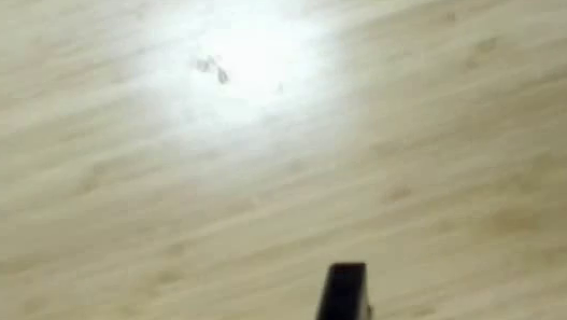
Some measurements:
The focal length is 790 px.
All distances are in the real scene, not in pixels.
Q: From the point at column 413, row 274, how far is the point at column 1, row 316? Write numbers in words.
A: twenty-nine centimetres
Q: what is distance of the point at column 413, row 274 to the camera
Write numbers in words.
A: fifty-five centimetres
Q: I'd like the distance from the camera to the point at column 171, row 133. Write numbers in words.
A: fifty-five centimetres
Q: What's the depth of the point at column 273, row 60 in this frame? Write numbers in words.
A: fifty-three centimetres
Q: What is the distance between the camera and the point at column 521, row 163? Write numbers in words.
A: fifty-two centimetres
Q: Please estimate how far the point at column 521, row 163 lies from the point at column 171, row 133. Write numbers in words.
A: twenty-four centimetres
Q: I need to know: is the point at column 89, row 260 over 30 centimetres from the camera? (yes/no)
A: yes
